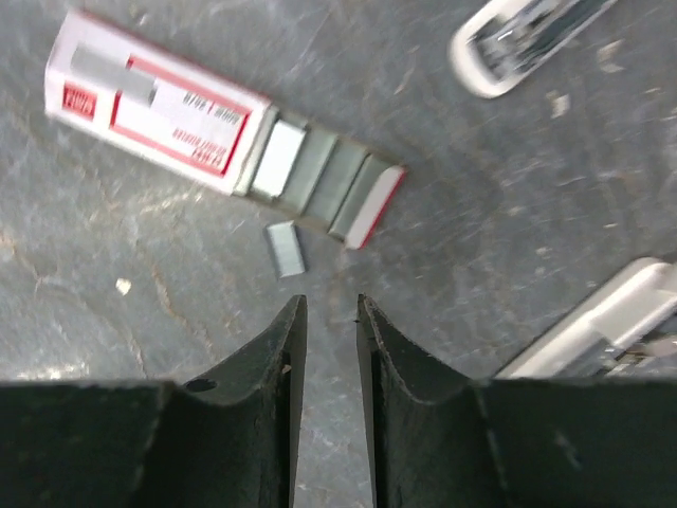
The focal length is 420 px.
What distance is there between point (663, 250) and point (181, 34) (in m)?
0.233

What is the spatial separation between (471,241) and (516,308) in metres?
0.046

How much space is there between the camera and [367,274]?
0.632 ft

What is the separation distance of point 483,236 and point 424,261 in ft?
0.095

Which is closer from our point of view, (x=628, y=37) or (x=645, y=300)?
(x=628, y=37)

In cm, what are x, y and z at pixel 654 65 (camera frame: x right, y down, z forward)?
(12.7, -7.6, 16.3)

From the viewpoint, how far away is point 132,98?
0.140 m

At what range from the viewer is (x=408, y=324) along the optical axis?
8.06 inches

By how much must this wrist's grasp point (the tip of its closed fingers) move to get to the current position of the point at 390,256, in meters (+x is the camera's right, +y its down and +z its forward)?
(0.027, -0.017, 0.040)

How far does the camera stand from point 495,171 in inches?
6.96

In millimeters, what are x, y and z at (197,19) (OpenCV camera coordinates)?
(-50, -85, 148)

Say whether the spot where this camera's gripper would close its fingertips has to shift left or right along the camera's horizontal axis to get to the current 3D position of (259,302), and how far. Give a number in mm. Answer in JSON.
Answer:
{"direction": "left", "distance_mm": 34}

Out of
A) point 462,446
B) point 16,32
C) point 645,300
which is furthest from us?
point 645,300

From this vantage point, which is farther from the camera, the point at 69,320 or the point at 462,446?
the point at 69,320

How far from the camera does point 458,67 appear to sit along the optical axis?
152 mm

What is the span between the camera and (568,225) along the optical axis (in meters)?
0.189

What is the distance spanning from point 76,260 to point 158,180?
0.179ft

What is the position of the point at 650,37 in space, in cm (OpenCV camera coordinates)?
(12.2, -8.4, 15.9)

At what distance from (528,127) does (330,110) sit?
82 millimetres

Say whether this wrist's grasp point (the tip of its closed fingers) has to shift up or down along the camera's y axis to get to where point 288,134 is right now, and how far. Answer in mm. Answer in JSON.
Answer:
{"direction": "up", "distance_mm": 64}

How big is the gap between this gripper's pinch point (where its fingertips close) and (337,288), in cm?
4.5

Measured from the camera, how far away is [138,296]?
19.0 cm

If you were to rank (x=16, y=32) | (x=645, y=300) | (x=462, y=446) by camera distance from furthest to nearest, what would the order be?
(x=645, y=300) → (x=16, y=32) → (x=462, y=446)

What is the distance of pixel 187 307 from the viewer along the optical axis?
194mm

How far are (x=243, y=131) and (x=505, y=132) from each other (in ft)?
0.347

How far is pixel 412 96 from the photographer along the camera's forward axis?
0.163m

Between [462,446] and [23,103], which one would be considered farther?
[23,103]
